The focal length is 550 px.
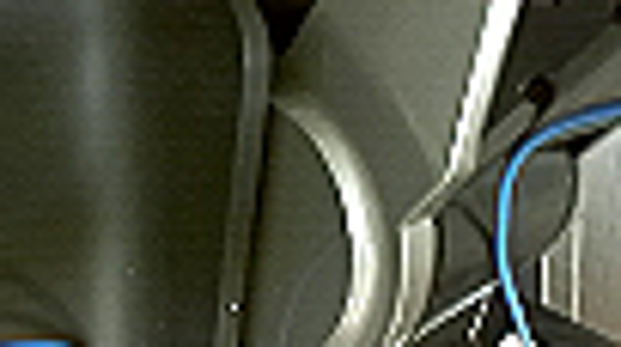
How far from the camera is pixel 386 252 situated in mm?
175

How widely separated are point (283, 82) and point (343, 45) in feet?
0.087

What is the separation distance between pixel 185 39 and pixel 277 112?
3.8 cm

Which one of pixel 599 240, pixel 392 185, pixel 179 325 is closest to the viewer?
pixel 392 185

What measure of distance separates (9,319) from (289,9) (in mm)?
183

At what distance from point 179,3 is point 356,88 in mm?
64

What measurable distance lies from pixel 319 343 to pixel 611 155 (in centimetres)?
122.1

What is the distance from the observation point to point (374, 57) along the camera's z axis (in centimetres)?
17.3

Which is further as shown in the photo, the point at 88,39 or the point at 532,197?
the point at 532,197

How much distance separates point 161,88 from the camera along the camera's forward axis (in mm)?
190

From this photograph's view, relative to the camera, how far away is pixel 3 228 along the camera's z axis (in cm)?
18.1

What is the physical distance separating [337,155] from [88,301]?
0.106m

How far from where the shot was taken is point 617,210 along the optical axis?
51.43 inches

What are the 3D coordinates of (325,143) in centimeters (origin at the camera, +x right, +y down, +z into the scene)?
(0.5, -1.0, 17.9)

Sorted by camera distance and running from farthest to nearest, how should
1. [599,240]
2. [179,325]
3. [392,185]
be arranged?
[599,240] > [179,325] > [392,185]

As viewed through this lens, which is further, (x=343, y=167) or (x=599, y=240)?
(x=599, y=240)

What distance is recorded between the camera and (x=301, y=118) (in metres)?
0.184

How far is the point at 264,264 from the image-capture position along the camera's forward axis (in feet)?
0.680

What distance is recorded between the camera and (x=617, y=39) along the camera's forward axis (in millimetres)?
143

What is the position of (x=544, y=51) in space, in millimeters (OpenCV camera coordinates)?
(67, -35, 152)

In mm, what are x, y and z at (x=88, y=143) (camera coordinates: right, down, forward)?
(-75, -10, 192)

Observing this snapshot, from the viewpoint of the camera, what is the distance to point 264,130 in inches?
7.71
